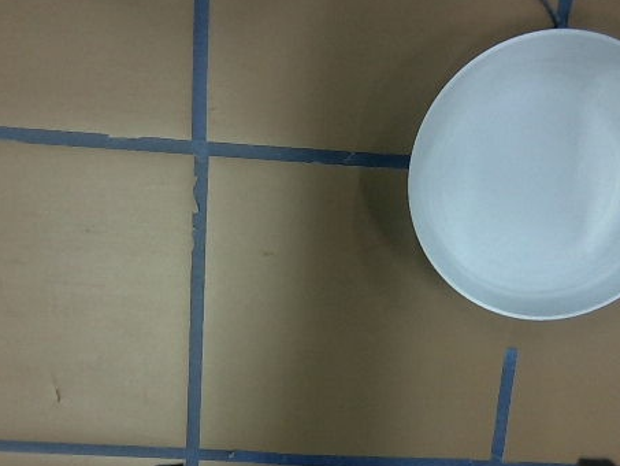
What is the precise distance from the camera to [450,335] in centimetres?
48.0

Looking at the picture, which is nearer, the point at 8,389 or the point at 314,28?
the point at 314,28

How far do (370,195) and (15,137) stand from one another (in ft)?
0.81

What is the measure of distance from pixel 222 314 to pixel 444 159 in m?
0.20

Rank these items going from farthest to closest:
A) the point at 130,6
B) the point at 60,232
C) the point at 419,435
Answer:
the point at 419,435
the point at 60,232
the point at 130,6

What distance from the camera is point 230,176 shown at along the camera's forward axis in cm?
45.0

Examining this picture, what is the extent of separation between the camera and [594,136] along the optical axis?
45.0 cm

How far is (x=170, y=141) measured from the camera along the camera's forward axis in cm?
44.4

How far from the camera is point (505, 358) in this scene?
19.08 inches

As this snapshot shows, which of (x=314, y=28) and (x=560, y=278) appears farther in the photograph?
(x=560, y=278)

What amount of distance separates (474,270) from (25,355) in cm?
33.7

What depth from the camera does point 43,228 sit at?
45.5 centimetres

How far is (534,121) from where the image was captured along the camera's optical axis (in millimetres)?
446

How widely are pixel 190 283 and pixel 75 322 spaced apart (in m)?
0.09

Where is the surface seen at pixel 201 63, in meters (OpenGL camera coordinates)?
(-0.073, 0.114, -0.434)

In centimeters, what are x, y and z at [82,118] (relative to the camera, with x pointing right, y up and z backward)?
(-15.5, 7.8, -44.0)

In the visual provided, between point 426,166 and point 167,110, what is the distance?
0.18 meters

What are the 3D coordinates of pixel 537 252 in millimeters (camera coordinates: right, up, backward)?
(168, -15, -466)

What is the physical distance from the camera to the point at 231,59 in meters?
0.43

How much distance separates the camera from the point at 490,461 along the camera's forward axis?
50.2 centimetres

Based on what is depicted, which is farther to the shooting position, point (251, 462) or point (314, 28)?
point (251, 462)

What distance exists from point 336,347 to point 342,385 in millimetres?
32

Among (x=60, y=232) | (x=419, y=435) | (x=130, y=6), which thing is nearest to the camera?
(x=130, y=6)
